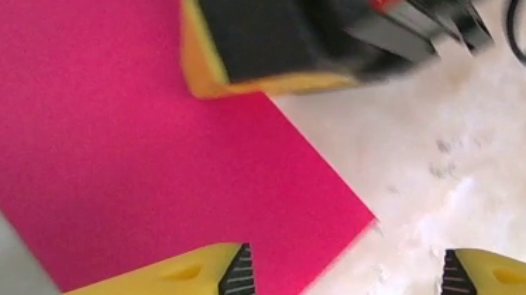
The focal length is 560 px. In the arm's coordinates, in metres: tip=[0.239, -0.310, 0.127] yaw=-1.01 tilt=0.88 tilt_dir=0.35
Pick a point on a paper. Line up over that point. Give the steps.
Paper: at (41, 16)
Spot straight below the gripper: (269, 287)
Gap right in the picture ≈ -0.094 m
Gap up in the picture ≈ 0.095 m
Picture right, in the arm's axes = (cos(yaw), sin(yaw)) = (cos(-1.01), sin(-1.01)) = (0.532, -0.847)
Picture up, in the arm's axes = (-sin(yaw), cos(yaw)) = (0.847, 0.532)
Move = gap right × picture right + gap up × picture up = -0.094 × (0.532, -0.847) + 0.095 × (0.847, 0.532) = (0.030, 0.130) m
New position = tip + move = (0.239, -0.310) + (0.030, 0.130) = (0.269, -0.180) m
Distance to move = √(0.030² + 0.130²) = 0.133 m
Already lined up (within 0.02 m)? 0.133 ≥ 0.02, so no
